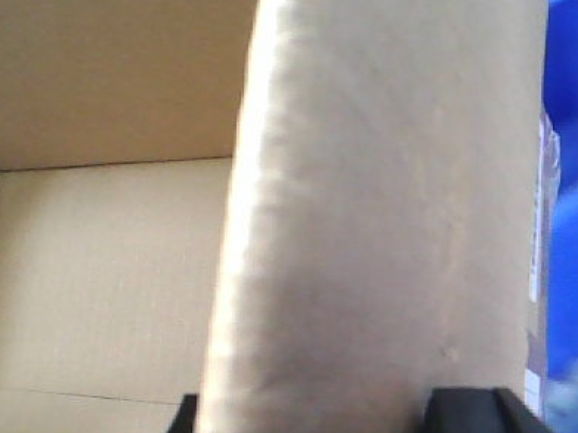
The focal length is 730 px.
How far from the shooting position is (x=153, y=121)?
34.6cm

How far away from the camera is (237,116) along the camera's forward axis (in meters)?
0.35

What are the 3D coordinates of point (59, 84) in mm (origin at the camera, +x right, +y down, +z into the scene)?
(-98, -56, 325)

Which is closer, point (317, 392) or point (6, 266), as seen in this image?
point (317, 392)

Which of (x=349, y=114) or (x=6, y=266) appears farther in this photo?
(x=6, y=266)

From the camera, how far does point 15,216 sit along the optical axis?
16.56 inches

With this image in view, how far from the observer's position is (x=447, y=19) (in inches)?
4.85

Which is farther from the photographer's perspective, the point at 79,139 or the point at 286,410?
the point at 79,139

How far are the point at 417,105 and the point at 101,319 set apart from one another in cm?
30.0

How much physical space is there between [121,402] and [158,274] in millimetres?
65

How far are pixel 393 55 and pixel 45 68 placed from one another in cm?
24.2

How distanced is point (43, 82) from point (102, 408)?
6.18 inches

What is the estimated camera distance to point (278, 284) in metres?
0.08

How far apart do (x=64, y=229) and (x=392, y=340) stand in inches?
13.15

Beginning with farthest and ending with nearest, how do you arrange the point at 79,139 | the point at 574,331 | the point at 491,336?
the point at 574,331
the point at 79,139
the point at 491,336

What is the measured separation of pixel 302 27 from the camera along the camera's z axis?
8.5 cm

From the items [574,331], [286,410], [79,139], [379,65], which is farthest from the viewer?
[574,331]

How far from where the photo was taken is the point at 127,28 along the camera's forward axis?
0.27m

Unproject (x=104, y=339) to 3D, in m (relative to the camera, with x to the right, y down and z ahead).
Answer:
(-0.093, 0.062, 0.375)

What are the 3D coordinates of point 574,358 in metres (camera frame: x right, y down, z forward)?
(0.243, 0.121, 0.610)

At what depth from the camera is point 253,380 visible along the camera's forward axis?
0.246ft

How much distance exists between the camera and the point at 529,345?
203 millimetres

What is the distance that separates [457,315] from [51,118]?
274 millimetres
